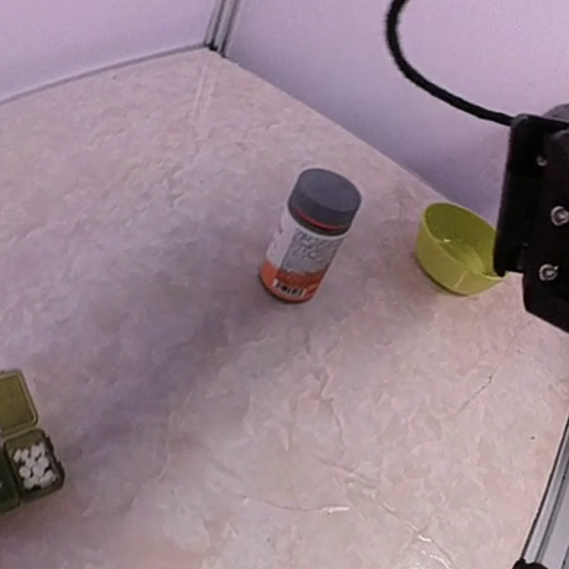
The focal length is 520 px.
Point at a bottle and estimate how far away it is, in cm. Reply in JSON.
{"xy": [323, 203], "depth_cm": 35.8}
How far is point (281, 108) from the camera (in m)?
0.654
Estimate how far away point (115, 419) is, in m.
0.332
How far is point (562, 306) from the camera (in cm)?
15.0
